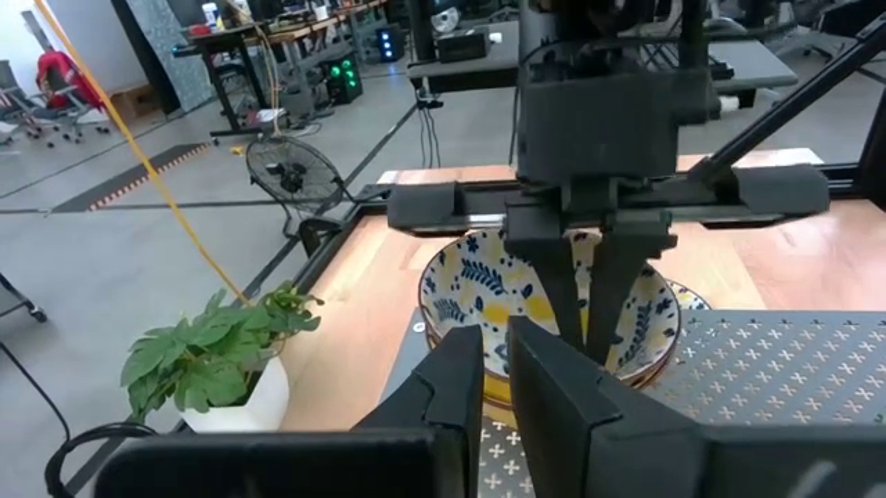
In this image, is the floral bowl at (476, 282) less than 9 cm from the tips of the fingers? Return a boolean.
false
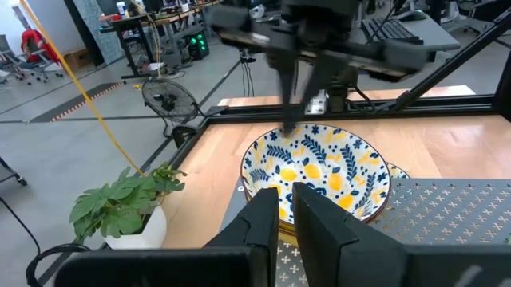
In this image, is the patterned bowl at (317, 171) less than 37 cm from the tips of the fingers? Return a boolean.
true
